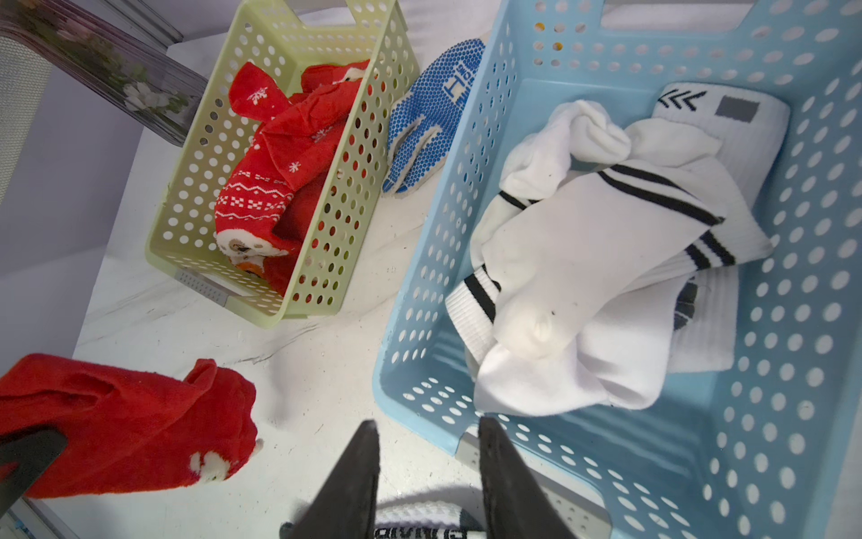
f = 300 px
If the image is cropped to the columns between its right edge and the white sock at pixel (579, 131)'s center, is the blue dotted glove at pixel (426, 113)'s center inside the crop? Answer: no
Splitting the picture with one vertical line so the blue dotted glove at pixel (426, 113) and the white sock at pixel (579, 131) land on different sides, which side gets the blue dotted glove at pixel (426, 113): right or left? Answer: left
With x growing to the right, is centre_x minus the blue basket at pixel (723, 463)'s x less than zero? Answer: yes
